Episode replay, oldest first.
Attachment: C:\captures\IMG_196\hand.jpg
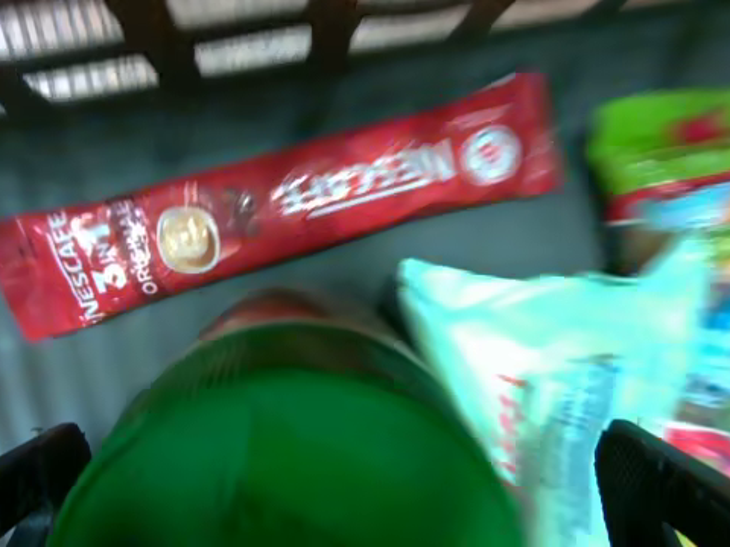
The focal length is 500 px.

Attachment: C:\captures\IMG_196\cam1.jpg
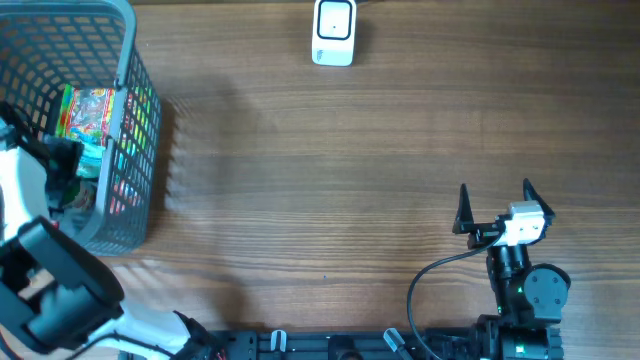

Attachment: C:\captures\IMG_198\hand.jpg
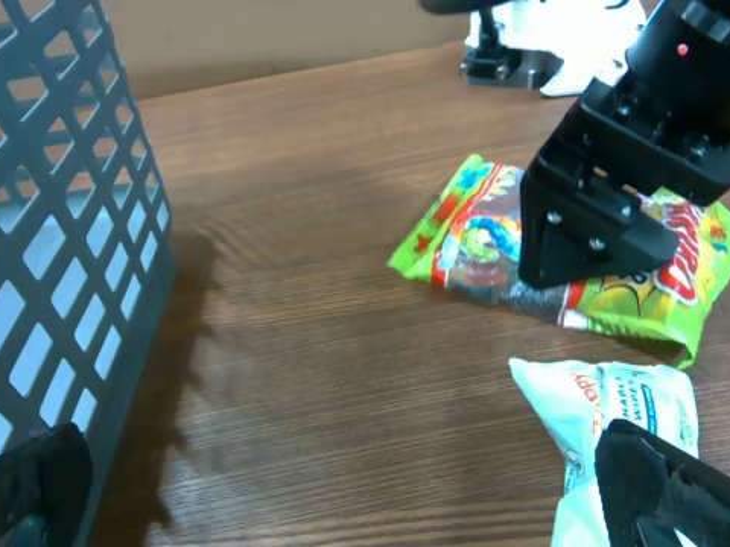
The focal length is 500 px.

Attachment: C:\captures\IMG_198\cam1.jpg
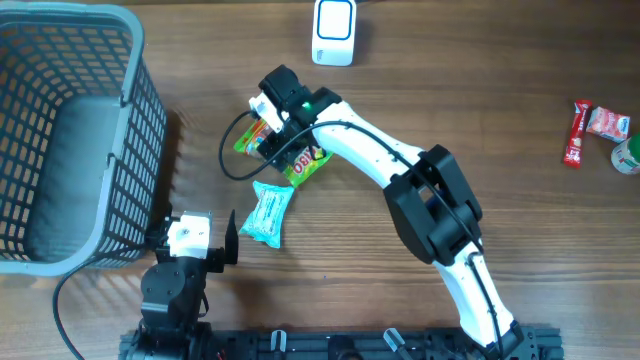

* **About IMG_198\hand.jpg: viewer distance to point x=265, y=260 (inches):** 13.6
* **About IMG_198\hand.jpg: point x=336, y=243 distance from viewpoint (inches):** 13.7
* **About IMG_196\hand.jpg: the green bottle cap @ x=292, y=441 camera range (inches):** 2.3
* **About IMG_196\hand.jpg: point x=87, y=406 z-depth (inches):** 5.6
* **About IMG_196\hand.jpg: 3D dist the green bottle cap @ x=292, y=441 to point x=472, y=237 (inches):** 4.2
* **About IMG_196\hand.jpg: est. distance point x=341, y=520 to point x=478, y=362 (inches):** 2.8
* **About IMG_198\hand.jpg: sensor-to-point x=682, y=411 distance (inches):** 7.9
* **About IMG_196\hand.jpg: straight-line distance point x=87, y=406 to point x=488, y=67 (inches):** 6.0
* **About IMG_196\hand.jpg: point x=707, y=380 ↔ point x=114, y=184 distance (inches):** 7.0
